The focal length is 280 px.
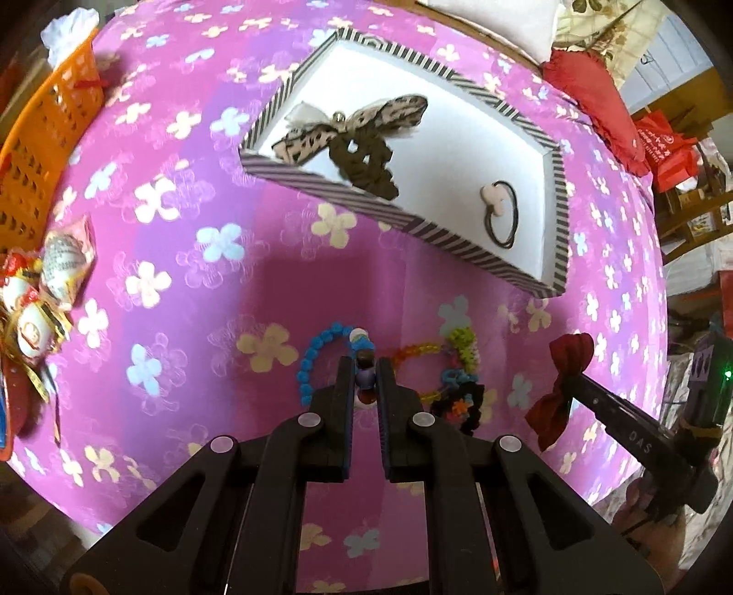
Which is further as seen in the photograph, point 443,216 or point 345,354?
point 443,216

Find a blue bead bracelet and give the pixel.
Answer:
(312, 362)

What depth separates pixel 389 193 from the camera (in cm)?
22.2

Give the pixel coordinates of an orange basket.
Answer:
(37, 156)

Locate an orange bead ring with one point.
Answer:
(415, 352)

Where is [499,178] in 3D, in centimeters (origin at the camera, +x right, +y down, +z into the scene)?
(15.6, -13.9, 27.7)

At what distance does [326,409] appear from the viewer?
85 mm

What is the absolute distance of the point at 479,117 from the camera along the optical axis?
0.284 meters

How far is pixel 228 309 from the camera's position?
7.77 inches

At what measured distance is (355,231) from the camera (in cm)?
22.9

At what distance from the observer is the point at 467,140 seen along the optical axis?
0.272m

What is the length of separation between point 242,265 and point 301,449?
0.169 m

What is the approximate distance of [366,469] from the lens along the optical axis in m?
0.207

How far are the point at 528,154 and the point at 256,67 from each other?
36.4cm

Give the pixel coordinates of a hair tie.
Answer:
(500, 215)

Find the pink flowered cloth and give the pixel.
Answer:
(183, 321)

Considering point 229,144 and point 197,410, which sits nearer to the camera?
point 197,410

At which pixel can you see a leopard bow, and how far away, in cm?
[348,126], 21.6 cm

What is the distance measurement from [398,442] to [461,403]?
162 millimetres

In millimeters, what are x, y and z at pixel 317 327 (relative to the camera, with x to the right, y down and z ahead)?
(-35, 21, 213)

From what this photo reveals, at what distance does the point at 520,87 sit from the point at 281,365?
56.9 centimetres

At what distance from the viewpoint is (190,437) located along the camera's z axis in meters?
0.176

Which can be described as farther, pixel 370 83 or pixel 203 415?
pixel 370 83
